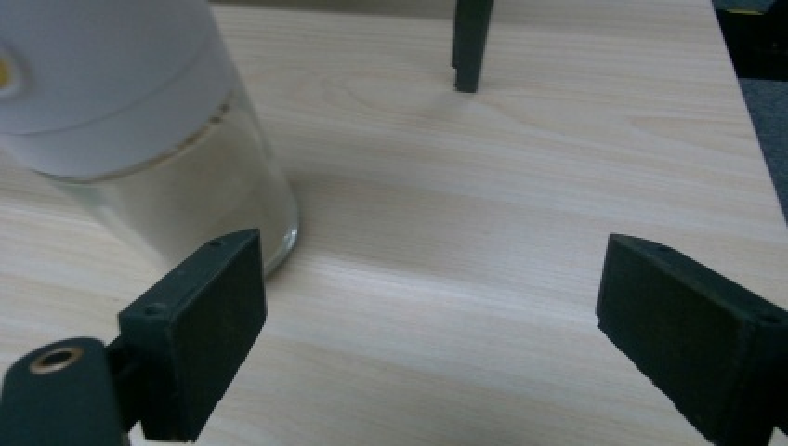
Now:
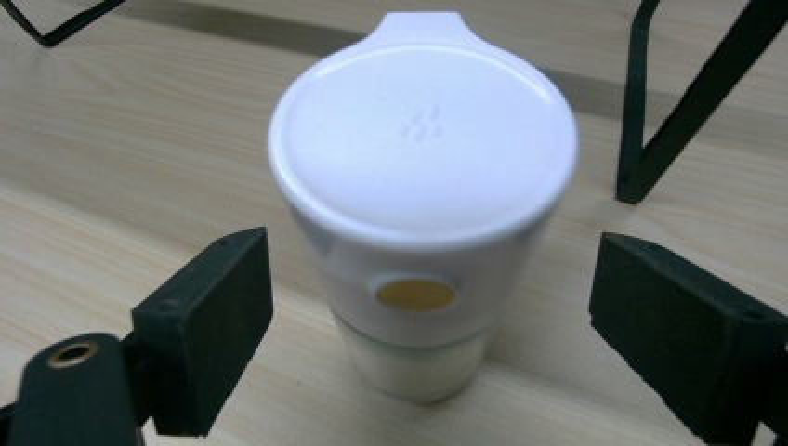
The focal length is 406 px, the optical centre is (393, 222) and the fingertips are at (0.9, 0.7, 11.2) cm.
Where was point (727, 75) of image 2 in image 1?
out of view
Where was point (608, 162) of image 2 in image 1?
[448, 58]
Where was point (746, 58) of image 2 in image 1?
out of view
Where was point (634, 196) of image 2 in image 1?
[468, 85]
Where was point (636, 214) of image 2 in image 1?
[474, 101]
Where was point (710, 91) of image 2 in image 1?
out of view
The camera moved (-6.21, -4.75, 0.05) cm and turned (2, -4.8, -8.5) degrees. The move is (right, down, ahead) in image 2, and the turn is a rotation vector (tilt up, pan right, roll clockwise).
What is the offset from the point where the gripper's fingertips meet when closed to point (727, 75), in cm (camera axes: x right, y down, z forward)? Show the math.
Same point in image 1: out of view, so can't triangulate
Depth by eye ~ 15.6 cm
Right of the camera ~ 13.0 cm
Down from the camera ~ -5.7 cm
From the fingertips = (right, down, depth) - fingertips = (13.0, -5.7, 15.6) - (0.9, 0.7, 11.2) = (12.1, -6.4, 4.4) cm
Is that point where the fingertips would close? no
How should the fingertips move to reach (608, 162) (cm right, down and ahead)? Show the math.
Same point in image 1: (448, 58)
Lens distortion: small
Without the rotation = (448, 58) rotated by (-2, 4.8, 8.5) degrees = (505, 84)
Disparity in x = 505 - 608 = -103 px
Pixels from centre = 505 - 393 = 112 px
Depth = (focal length * move right - pixels from centre * move ahead) / disparity = (406 * (-6.21) - 112 * 0.05) / (-103) = (-2521.26 - 5.6) / (-103) = -2526.86 / (-103) = 24.5 cm
Right of the camera ~ 13.1 cm
Down from the camera ~ -3.7 cm
From the fingertips = (right, down, depth) - fingertips = (13.1, -3.7, 24.5) - (0.9, 0.7, 11.2) = (12.2, -4.4, 13.3) cm
Is that point where the fingertips would close? no
